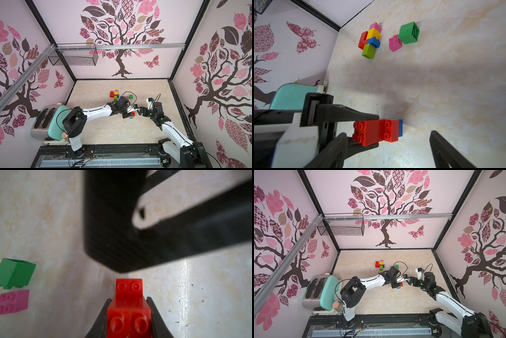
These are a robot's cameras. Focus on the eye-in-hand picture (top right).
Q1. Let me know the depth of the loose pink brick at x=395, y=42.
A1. about 0.269 m

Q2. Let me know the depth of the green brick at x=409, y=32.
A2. about 0.234 m

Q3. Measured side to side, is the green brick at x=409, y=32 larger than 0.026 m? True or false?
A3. true

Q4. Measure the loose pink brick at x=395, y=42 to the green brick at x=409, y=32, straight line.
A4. about 0.047 m

